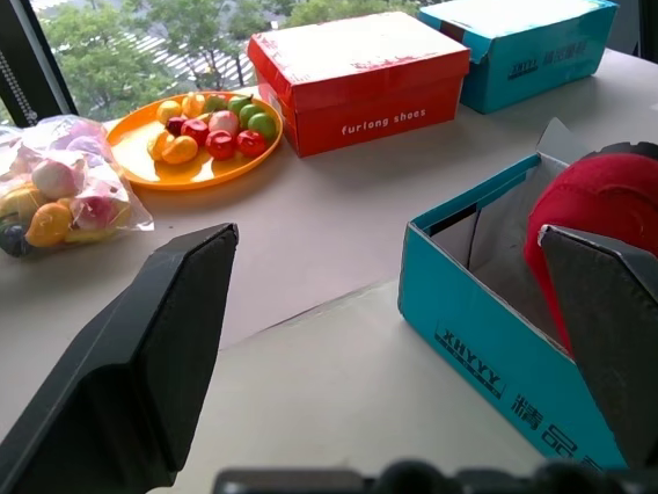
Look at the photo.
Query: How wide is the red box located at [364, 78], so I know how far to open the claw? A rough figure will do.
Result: 22 cm.
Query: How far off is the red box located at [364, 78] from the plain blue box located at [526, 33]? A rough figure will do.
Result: 21 cm.
